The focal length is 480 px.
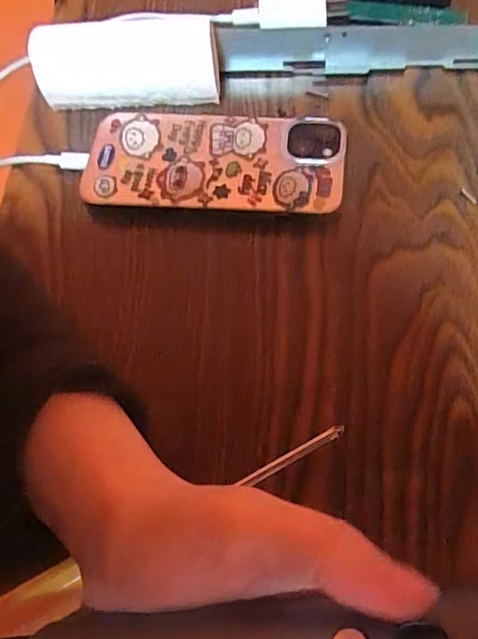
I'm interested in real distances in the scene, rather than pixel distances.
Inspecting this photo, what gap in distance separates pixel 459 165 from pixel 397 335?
0.386 ft

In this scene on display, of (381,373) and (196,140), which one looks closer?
(381,373)

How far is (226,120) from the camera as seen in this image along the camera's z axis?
313 millimetres

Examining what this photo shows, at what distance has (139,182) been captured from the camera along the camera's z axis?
0.296 m

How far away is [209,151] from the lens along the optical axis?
300mm

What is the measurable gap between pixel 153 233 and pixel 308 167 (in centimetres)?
9.3

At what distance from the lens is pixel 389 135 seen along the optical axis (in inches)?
12.00

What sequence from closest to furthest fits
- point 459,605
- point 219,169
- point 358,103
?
point 459,605
point 219,169
point 358,103

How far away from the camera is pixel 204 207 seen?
0.284 meters

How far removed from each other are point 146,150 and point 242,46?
0.348ft

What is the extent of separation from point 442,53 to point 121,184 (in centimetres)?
21.5

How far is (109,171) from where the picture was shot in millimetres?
304

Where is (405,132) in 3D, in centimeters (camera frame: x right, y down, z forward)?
(10.2, -10.9, 30.3)

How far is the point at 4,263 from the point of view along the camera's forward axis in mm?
277

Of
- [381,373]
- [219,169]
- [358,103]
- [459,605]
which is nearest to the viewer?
[459,605]

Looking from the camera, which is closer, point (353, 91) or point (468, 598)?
point (468, 598)

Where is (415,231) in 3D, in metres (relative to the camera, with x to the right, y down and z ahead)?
(0.097, -0.046, 0.263)

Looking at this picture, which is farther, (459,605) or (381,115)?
(381,115)

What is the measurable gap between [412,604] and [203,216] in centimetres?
23.0

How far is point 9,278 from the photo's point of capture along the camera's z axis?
0.280 metres

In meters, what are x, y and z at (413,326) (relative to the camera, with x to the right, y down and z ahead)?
(0.087, 0.004, 0.233)

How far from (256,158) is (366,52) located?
112mm

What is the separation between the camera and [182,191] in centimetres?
28.7
